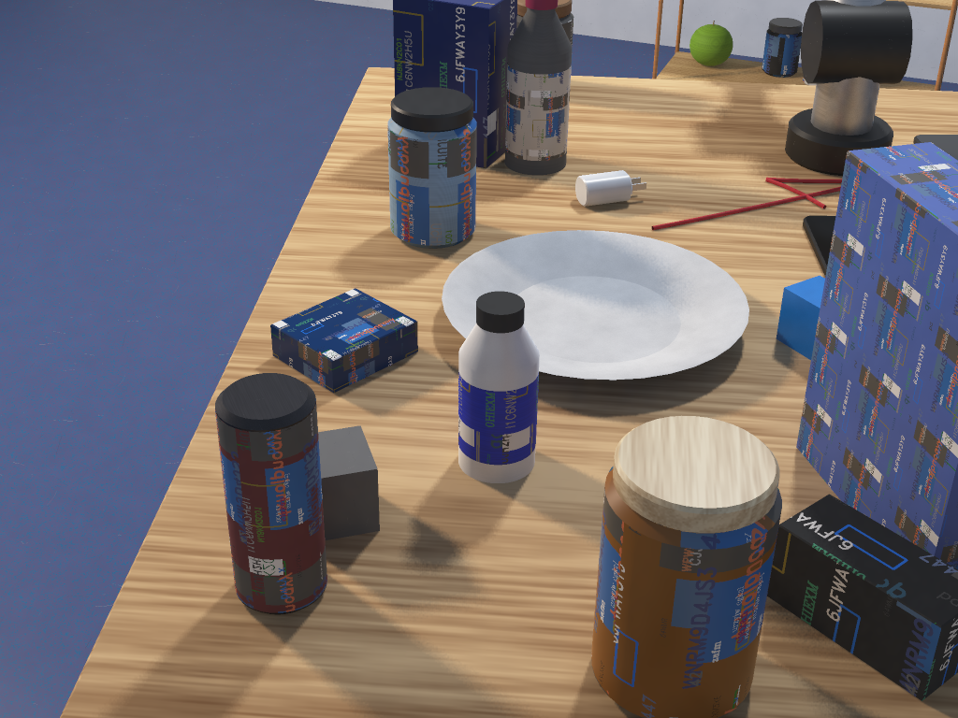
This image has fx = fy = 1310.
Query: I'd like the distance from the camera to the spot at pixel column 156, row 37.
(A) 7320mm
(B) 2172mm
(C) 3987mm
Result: C
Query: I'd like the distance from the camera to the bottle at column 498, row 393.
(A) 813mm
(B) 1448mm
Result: A
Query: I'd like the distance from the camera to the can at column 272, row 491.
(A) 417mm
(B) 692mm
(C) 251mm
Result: B
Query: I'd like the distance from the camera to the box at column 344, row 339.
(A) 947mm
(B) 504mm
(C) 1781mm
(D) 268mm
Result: A
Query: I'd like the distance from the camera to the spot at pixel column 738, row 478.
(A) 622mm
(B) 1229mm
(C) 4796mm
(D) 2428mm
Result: A
